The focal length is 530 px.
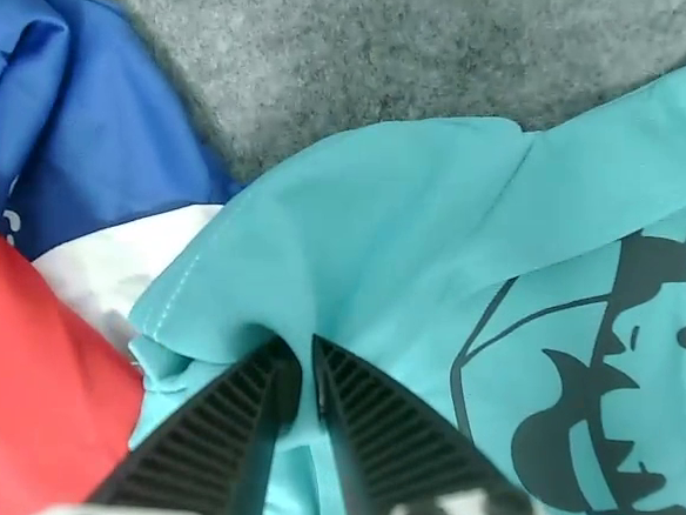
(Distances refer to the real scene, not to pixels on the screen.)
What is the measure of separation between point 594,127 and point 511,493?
0.12m

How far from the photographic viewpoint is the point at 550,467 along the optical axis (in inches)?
6.79

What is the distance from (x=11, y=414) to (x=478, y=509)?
5.52 inches

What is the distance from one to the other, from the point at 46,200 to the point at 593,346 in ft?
0.59

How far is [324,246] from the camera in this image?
141 millimetres

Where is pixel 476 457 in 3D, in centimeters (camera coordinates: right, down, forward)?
(2.2, 3.3, 8.7)

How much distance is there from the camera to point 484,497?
0.08 m

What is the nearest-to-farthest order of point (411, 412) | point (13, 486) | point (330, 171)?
point (411, 412), point (330, 171), point (13, 486)

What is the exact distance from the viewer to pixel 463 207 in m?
0.16

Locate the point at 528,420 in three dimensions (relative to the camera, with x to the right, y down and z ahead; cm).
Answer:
(5.9, 5.2, 17.0)

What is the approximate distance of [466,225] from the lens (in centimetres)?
15.9

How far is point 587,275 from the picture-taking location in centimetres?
16.8

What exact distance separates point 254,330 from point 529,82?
0.12 m

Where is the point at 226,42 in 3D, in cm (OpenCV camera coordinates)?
(-3.8, -7.0, 17.5)

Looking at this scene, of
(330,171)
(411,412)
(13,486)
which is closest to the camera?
(411,412)

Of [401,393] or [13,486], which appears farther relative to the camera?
[13,486]

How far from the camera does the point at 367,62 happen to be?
175 mm

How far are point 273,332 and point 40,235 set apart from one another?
93mm

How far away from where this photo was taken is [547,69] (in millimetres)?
175

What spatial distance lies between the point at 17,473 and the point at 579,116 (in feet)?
0.68

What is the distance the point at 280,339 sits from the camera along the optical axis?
5.19 inches

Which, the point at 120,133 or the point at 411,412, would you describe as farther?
the point at 120,133
